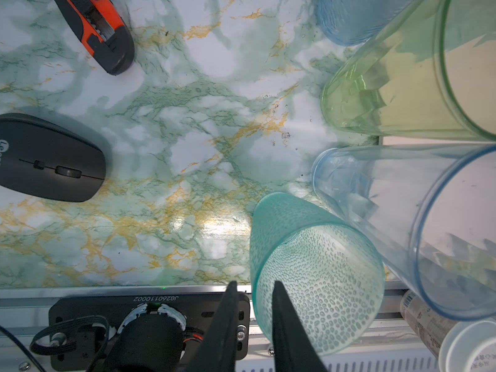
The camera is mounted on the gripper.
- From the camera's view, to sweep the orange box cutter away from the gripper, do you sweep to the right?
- No.
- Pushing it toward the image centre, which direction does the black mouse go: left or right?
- Right.
